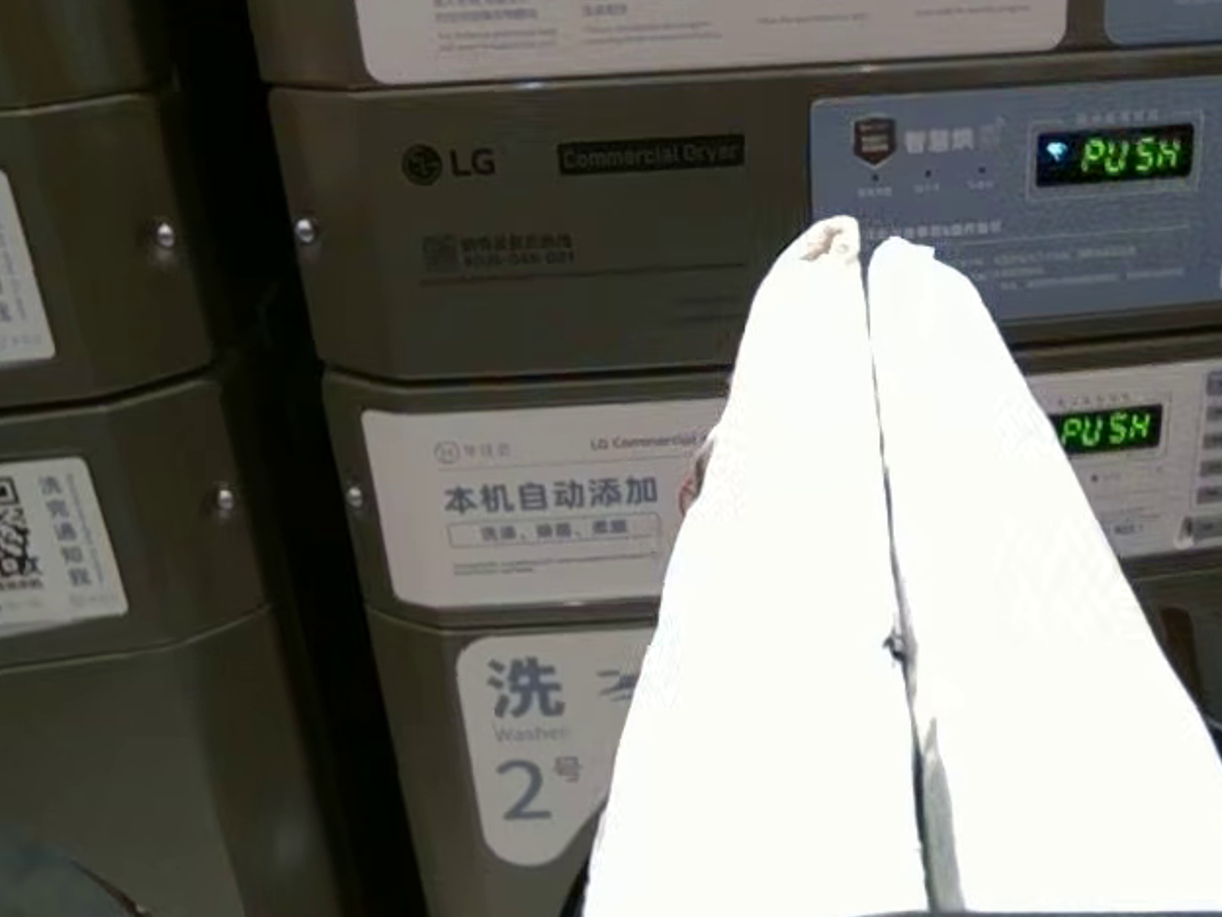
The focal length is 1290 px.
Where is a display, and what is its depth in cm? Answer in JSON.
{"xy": [1097, 155], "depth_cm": 54.4}
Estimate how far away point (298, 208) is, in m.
0.55
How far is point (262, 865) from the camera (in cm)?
68.5
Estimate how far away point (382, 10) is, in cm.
49.5
